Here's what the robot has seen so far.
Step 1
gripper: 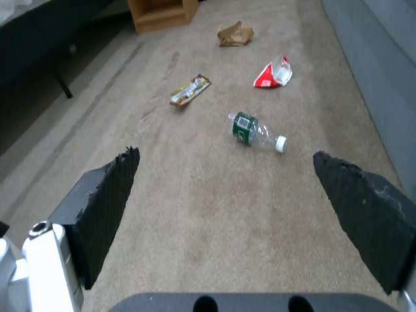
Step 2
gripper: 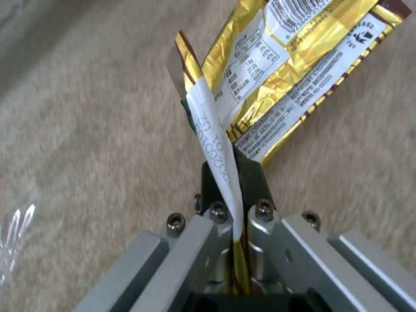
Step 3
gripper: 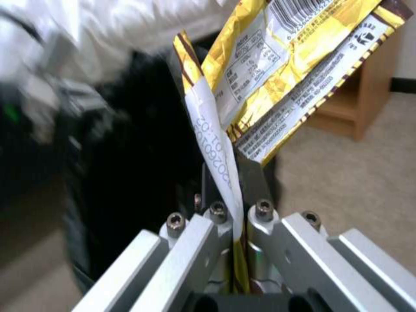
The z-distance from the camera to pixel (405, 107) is 32.2 in.
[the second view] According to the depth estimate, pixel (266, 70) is 5.3 in from the camera.
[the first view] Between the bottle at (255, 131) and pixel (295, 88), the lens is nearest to the bottle at (255, 131).
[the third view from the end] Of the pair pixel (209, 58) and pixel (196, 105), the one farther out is pixel (209, 58).
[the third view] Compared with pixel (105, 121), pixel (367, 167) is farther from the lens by 13.9 in.
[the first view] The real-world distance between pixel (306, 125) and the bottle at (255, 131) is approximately 6.5 in.
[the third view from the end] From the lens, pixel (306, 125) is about 24.5 in away.
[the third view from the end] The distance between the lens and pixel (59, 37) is 40.4 in.
